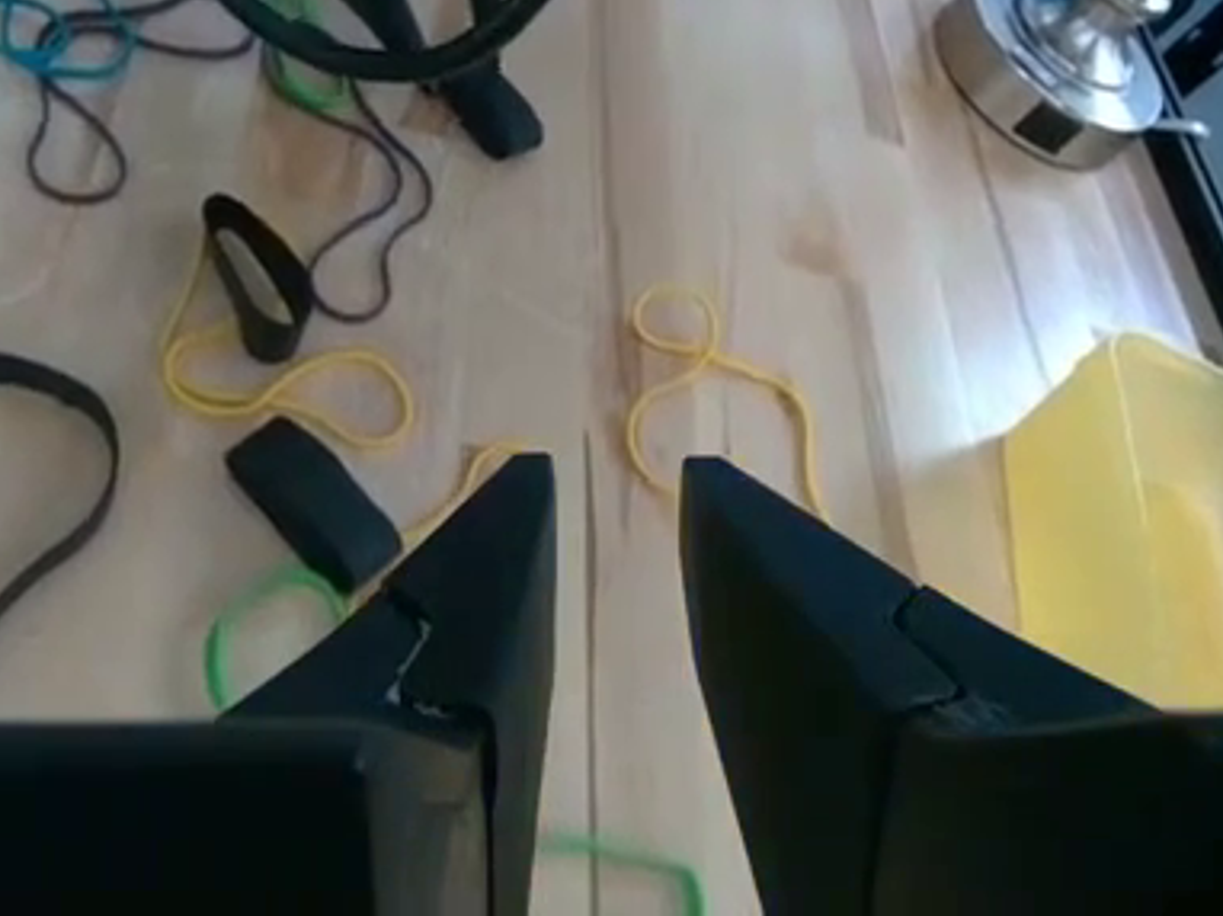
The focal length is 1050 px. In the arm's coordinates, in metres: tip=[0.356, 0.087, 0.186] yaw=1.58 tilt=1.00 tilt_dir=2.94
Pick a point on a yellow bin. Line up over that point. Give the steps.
Yellow bin: at (1211, 578)
Going straight down, the gripper lands at: (342, 830)
Gap right in the image: about 0.353 m
Gap up in the image: about 0.117 m
Image right, in the arm's axes = (cos(yaw), sin(yaw)) = (cos(1.58), sin(1.58)) = (-0.009, 1.000)
Image up, in the arm's axes = (-sin(yaw), cos(yaw)) = (-1.000, -0.009)
Move = gap right * image right + gap up * image up = 0.353 * (-0.009, 1.000) + 0.117 * (-1.000, -0.009) = (-0.120, 0.352) m
Target = tip + move = (0.356, 0.087) + (-0.120, 0.352) = (0.236, 0.439) m
Distance to move = sqrt((-0.120)^2 + 0.352^2) = 0.372 m
Lined up already (within 0.02 m)? 0.372 >= 0.02, so no
